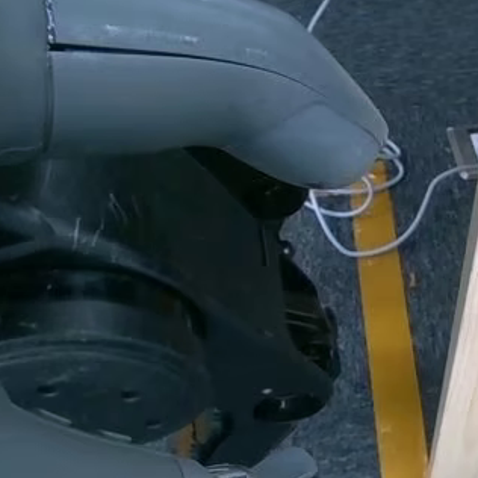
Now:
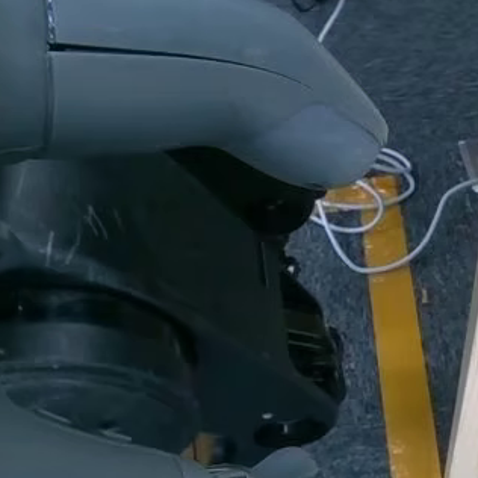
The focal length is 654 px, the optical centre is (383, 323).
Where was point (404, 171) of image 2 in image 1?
[394, 157]
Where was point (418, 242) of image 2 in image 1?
[406, 227]
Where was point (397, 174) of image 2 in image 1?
[386, 160]
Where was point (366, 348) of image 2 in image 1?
[356, 330]
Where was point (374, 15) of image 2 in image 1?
[365, 1]
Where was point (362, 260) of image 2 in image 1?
[351, 244]
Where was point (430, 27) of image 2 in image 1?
[420, 14]
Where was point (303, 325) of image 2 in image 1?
[301, 306]
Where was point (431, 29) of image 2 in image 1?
[421, 16]
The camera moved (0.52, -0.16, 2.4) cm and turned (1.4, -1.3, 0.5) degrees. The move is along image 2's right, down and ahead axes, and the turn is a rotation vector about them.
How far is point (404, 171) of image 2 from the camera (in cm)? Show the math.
Same point in image 1: (394, 157)
Lens distortion: small
Corrected for the turn = (394, 157) rotated by (-1.4, 1.3, -0.5) degrees = (407, 174)
Parallax in x = 407 - 404 = 3 px, too small to triangulate
Depth ≈ 96.4 cm
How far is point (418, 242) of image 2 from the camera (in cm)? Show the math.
Same point in image 1: (406, 227)
Lens distortion: small
Corrected for the turn = (406, 227) rotated by (-1.4, 1.3, -0.5) degrees = (420, 243)
Parallax in x = 420 - 418 = 2 px, too small to triangulate
Depth ≈ 91.1 cm
